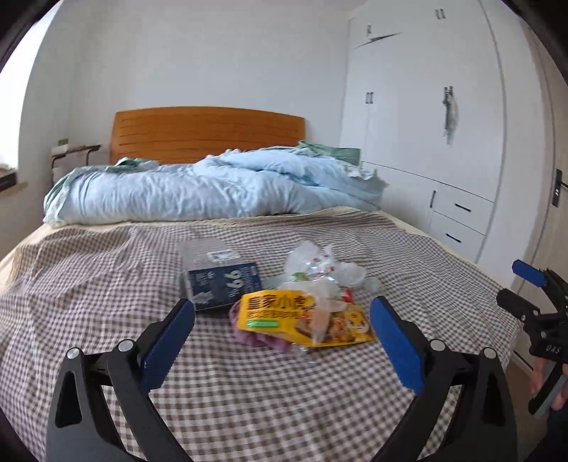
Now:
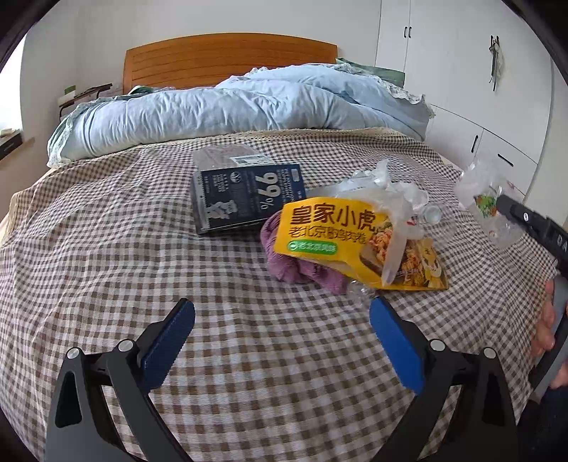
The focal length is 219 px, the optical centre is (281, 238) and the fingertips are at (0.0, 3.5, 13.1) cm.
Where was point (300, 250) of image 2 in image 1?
[254, 326]
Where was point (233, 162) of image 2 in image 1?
[209, 258]
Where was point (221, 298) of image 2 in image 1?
[205, 355]
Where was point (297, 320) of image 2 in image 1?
[255, 368]
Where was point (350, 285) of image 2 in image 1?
[292, 346]
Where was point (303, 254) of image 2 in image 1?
[256, 329]
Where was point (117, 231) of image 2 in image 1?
[125, 304]
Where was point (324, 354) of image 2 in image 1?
[272, 388]
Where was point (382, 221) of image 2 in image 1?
[311, 302]
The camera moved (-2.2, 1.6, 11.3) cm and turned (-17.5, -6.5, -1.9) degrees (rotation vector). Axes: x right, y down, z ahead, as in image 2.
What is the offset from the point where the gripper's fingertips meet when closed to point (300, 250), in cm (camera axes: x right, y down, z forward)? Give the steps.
Same point in image 1: (254, 326)
Lens distortion: too large to triangulate
Depth ≈ 18.9 cm
Right of the camera = (x − centre x) × depth / focal length = (300 − 281) × 18.9 / 219 = 1.6 cm
Down from the camera = (y − centre y) × depth / focal length = (250 − 238) × 18.9 / 219 = 1.0 cm
From the fingertips = (right, down, depth) − fingertips = (1.6, 1.0, 18.9) − (0.0, 3.5, 13.1) = (1.6, -2.5, 5.8) cm
Between the fingers? no
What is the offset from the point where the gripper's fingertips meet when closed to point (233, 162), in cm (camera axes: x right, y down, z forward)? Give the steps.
Same point in image 1: (209, 258)
Lens distortion: too large to triangulate
Depth ≈ 29.6 cm
Right of the camera ≈ -6.8 cm
Down from the camera ≈ -11.0 cm
From the fingertips = (right, down, depth) − fingertips = (-6.8, -11.0, 29.6) − (0.0, 3.5, 13.1) = (-6.8, -14.5, 16.5) cm
Between the fingers? no
